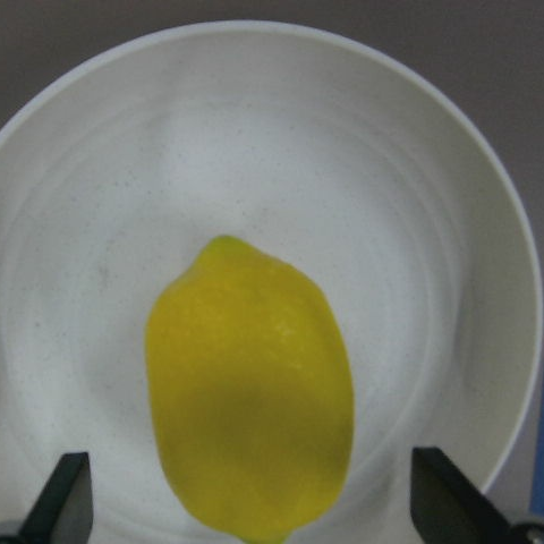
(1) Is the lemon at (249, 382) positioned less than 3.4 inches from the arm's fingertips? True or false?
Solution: True.
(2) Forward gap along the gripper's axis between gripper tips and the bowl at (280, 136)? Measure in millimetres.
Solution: 29 millimetres.
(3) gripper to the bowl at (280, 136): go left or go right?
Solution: Right.
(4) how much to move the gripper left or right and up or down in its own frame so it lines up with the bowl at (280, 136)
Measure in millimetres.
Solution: Right 12 millimetres; up 101 millimetres.
